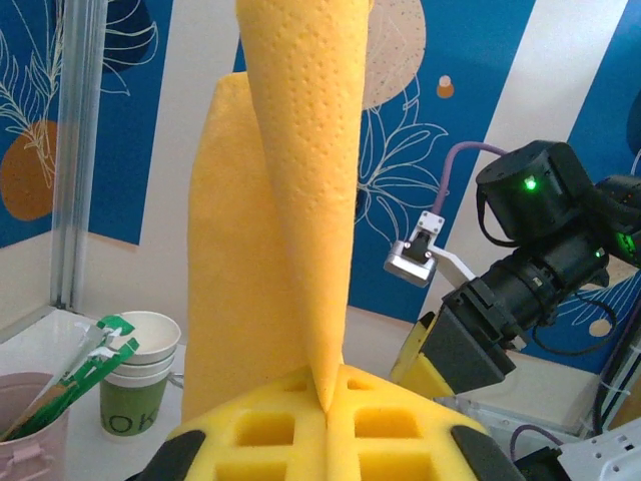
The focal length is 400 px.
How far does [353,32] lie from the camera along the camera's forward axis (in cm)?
6.2

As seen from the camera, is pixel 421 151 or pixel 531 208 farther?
pixel 421 151

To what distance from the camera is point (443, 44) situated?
23.44 inches

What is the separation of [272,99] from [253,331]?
0.207 ft

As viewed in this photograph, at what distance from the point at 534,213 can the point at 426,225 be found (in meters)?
0.085

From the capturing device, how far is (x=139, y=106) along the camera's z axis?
65.2 cm

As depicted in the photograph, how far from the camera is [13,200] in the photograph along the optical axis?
0.585 m

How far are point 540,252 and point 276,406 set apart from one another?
306 mm

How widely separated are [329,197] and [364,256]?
63.3 cm

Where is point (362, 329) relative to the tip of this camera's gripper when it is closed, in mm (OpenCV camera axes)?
(75, 131, 639)

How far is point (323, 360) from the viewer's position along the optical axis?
72 mm

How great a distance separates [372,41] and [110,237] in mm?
567

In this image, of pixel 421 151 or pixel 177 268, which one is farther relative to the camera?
pixel 177 268

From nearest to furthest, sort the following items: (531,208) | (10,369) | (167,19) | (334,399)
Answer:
(334,399) < (531,208) < (10,369) < (167,19)

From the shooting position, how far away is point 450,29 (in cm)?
58.9

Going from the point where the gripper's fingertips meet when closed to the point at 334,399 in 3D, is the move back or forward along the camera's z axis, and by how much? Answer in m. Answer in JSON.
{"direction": "back", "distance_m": 0.021}

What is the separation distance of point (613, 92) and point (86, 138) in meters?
0.848

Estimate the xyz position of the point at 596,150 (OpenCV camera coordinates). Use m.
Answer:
(0.436, -0.141, 0.618)

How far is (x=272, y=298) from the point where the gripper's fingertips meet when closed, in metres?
0.026

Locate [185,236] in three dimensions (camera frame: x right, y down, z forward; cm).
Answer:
(-24.4, -0.5, 71.0)

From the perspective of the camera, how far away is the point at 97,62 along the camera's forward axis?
630 mm

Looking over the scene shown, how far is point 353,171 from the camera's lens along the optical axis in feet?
0.219

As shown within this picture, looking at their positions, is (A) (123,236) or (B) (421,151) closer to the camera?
(B) (421,151)

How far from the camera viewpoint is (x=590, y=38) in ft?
1.895

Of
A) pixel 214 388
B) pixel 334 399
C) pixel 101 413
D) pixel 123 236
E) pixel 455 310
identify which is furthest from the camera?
pixel 123 236

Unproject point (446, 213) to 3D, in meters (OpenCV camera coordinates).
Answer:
(0.212, -0.044, 0.666)

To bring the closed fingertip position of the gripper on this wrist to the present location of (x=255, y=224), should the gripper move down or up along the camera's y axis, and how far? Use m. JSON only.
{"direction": "up", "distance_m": 0.039}
